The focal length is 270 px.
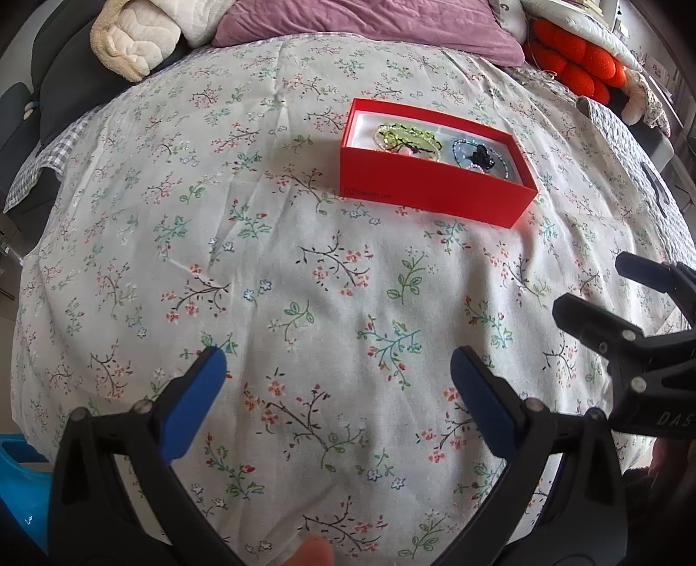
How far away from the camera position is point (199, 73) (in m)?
0.330

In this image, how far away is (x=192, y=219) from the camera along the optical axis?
21.9 cm

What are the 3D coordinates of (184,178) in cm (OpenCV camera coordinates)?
(-16.6, -10.5, 24.6)

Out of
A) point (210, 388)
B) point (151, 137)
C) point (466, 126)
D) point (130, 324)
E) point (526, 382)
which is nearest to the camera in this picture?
point (210, 388)

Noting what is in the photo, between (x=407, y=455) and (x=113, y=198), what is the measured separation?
0.420 meters

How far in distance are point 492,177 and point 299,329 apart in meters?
0.191

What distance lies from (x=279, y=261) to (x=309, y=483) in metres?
0.160

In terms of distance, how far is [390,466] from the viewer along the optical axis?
0.132 meters

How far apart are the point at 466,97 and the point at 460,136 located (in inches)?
7.49

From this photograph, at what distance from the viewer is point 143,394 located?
14.3 cm

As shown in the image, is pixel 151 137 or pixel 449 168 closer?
pixel 449 168

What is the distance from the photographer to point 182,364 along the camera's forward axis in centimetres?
16.1

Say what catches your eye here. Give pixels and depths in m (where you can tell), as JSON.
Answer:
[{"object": "green bead bracelet", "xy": [407, 133]}, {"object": "blue bead bracelet", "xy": [479, 157]}, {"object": "red open box", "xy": [435, 198], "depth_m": 0.216}]

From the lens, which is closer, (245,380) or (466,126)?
(245,380)

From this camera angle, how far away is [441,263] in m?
0.202

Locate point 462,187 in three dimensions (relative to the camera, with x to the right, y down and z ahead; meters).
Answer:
(0.105, -0.072, 0.198)

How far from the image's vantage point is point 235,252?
204 millimetres

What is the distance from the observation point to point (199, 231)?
0.213 meters
